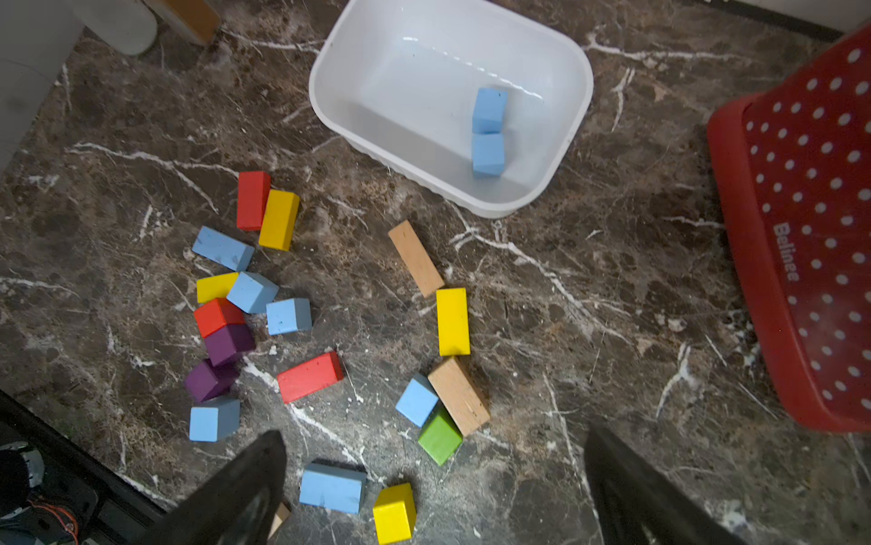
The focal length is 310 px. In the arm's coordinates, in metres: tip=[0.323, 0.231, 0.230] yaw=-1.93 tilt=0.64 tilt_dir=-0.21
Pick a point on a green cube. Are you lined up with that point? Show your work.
Green cube: at (440, 439)
Spot straight below the gripper: (456, 366)
Gap right in the image ≈ -0.015 m
Gap up in the image ≈ -0.060 m
Image right, in the arm's axes = (cos(yaw), sin(yaw)) = (cos(-1.93), sin(-1.93)) = (-0.352, -0.936)
Image up, in the arm's axes = (-sin(yaw), cos(yaw)) = (0.936, -0.352)
Move = gap right × image right + gap up × image up = -0.015 × (-0.352, -0.936) + (-0.060) × (0.936, -0.352) = (-0.051, 0.035) m
New position = tip + move = (0.323, 0.231) + (-0.051, 0.035) = (0.272, 0.266) m
Distance to move = √((-0.051)² + 0.035²) = 0.062 m
Lined up (within 0.02 m)? 0.062 ≥ 0.02, so no
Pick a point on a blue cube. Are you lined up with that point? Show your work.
Blue cube: at (418, 400)
Spot straight below the gripper: (456, 366)
Gap right in the image ≈ -0.035 m
Gap up in the image ≈ -0.029 m
Image right, in the arm's axes = (cos(yaw), sin(yaw)) = (cos(-1.93), sin(-1.93)) = (-0.352, -0.936)
Image up, in the arm's axes = (-sin(yaw), cos(yaw)) = (0.936, -0.352)
Move = gap right × image right + gap up × image up = -0.035 × (-0.352, -0.936) + (-0.029) × (0.936, -0.352) = (-0.015, 0.043) m
New position = tip + move = (0.323, 0.231) + (-0.015, 0.043) = (0.308, 0.274) m
Distance to move = √((-0.015)² + 0.043²) = 0.046 m
Lined up (within 0.02 m)? 0.046 ≥ 0.02, so no
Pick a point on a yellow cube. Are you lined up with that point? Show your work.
Yellow cube: at (394, 512)
Spot straight below the gripper: (456, 366)
Gap right in the image ≈ -0.055 m
Gap up in the image ≈ -0.119 m
Image right, in the arm's axes = (cos(yaw), sin(yaw)) = (cos(-1.93), sin(-1.93)) = (-0.352, -0.936)
Image up, in the arm's axes = (-sin(yaw), cos(yaw)) = (0.936, -0.352)
Move = gap right × image right + gap up × image up = -0.055 × (-0.352, -0.936) + (-0.119) × (0.936, -0.352) = (-0.092, 0.093) m
New position = tip + move = (0.323, 0.231) + (-0.092, 0.093) = (0.231, 0.324) m
Distance to move = √((-0.092)² + 0.093²) = 0.131 m
Lined up (within 0.02 m)? 0.131 ≥ 0.02, so no
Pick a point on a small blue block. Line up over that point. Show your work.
Small blue block: at (216, 246)
Spot straight below the gripper: (456, 366)
Gap right in the image ≈ -0.264 m
Gap up in the image ≈ 0.110 m
Image right, in the arm's axes = (cos(yaw), sin(yaw)) = (cos(-1.93), sin(-1.93)) = (-0.352, -0.936)
Image up, in the arm's axes = (-sin(yaw), cos(yaw)) = (0.936, -0.352)
Move = gap right × image right + gap up × image up = -0.264 × (-0.352, -0.936) + 0.110 × (0.936, -0.352) = (0.196, 0.208) m
New position = tip + move = (0.323, 0.231) + (0.196, 0.208) = (0.519, 0.439) m
Distance to move = √(0.196² + 0.208²) = 0.286 m
Lined up before the move (within 0.02 m)? 0.286 ≥ 0.02, so no
